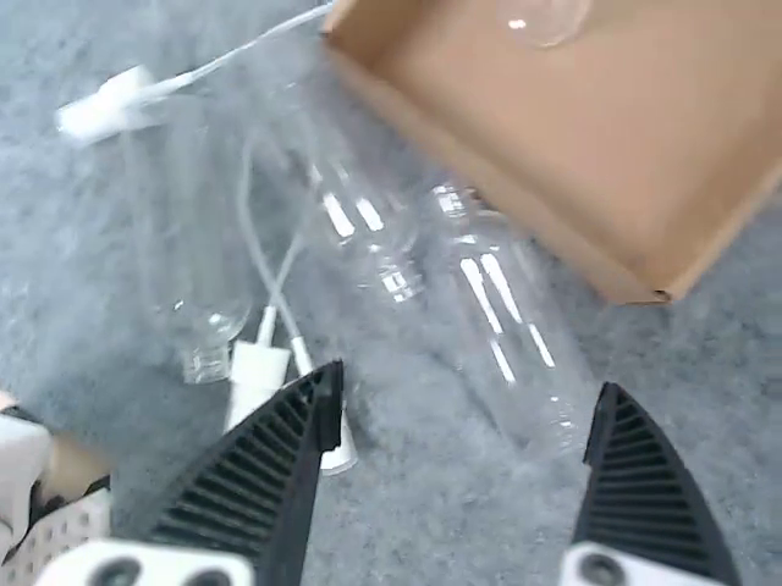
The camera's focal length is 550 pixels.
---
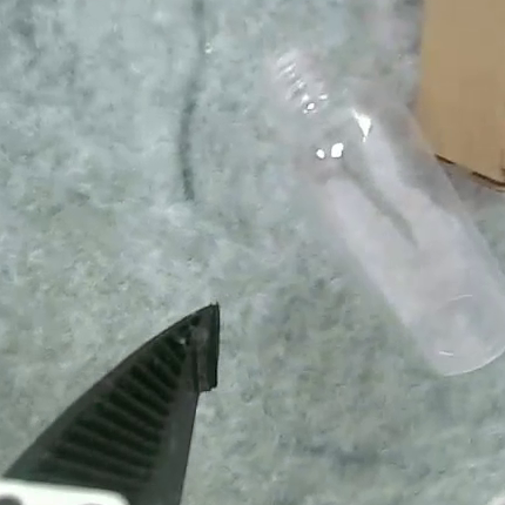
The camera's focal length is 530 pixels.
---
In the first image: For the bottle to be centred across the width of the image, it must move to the right.
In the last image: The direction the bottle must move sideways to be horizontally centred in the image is left.
